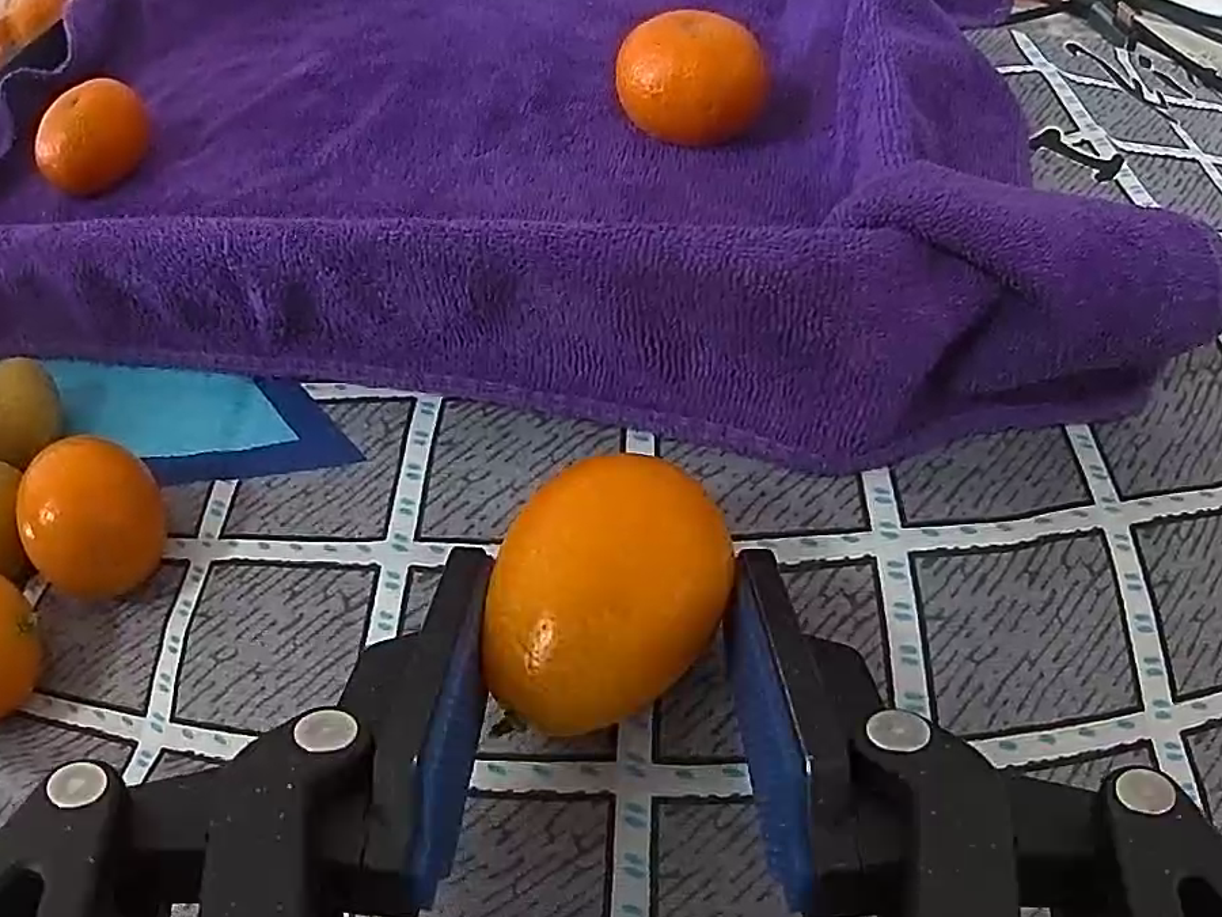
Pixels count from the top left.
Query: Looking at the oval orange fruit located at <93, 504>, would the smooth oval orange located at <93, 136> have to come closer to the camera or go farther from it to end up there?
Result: Closer.
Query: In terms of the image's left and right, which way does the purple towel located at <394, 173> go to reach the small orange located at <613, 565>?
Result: Right.
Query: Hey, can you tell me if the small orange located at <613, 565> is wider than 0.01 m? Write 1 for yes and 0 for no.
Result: 1
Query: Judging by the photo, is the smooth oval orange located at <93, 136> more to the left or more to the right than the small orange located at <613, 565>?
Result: Left.
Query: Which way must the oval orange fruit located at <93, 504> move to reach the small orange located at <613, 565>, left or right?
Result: Right.
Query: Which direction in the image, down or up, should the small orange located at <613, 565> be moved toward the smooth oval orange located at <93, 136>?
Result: Up.
